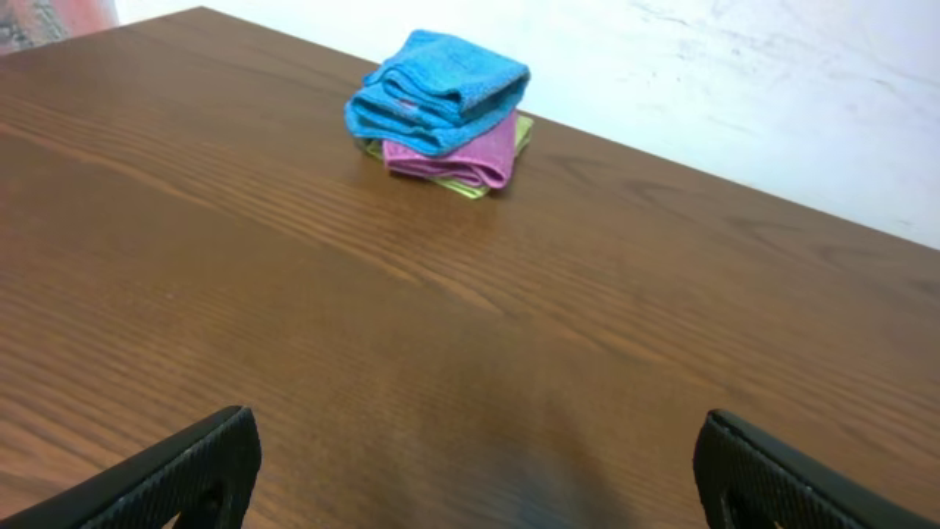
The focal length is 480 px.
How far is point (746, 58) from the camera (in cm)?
52.6
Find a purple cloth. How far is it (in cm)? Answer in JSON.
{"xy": [478, 163], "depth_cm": 40.0}
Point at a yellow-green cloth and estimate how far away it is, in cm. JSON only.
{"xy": [472, 191], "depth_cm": 43.2}
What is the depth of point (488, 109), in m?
0.43
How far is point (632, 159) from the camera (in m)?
0.57
